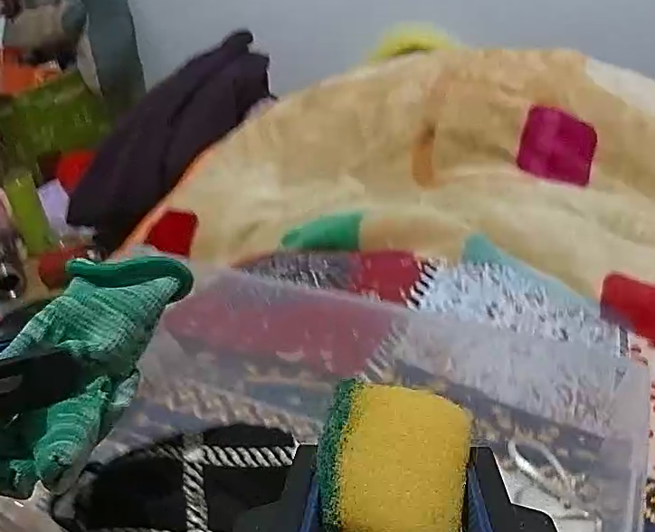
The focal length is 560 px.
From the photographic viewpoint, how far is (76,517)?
0.186m

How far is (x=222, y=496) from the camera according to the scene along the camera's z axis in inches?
8.19

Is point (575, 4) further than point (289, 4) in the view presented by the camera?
No

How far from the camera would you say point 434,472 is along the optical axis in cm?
10.1

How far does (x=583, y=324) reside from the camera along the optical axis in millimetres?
376

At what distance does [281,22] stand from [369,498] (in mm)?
1569

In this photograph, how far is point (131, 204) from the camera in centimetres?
79.3

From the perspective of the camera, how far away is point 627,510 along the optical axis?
0.140m

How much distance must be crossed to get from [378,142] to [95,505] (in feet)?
1.746

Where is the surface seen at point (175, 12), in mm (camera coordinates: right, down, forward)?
(-479, -789, 1565)

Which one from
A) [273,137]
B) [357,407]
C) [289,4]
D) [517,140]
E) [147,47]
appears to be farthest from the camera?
[147,47]

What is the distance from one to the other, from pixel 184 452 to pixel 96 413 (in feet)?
0.211

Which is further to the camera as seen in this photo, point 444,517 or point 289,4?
point 289,4

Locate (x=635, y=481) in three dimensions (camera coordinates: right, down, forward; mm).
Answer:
(96, 67, 147)

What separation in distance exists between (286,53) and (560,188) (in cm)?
118.0

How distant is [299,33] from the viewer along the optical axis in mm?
1481

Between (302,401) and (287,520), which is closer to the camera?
(287,520)

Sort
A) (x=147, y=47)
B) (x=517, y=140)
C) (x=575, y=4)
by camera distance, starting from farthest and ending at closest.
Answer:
(x=147, y=47) > (x=575, y=4) > (x=517, y=140)

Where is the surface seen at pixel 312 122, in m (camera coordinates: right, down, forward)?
(-0.021, -0.185, 0.708)

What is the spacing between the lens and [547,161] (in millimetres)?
572

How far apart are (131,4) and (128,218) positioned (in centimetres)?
115.9

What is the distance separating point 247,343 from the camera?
0.310m

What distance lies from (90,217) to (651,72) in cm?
128.3
